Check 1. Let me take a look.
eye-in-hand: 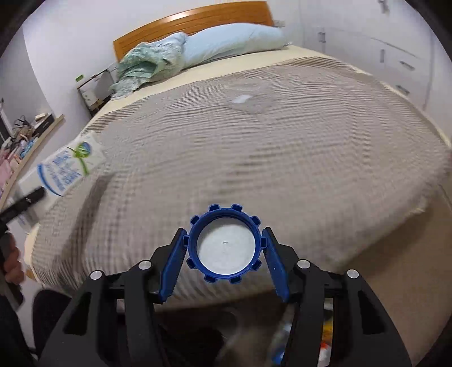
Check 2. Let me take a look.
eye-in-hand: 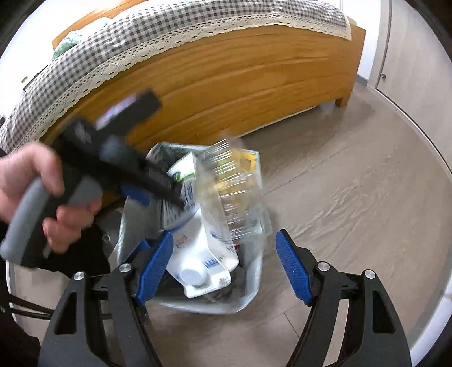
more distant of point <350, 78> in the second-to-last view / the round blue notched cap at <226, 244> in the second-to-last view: point <350, 78> in the second-to-last view
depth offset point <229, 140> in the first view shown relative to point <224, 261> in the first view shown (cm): 22.9
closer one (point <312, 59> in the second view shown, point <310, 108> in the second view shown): point <312, 59> in the second view shown
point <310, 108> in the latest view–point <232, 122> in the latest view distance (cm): 33.9
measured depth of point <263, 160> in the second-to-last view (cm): 28.2
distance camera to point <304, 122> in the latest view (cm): 56.6
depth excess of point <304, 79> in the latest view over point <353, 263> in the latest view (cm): 9.0
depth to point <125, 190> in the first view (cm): 30.0
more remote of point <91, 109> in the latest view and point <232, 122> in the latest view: point <232, 122> in the latest view
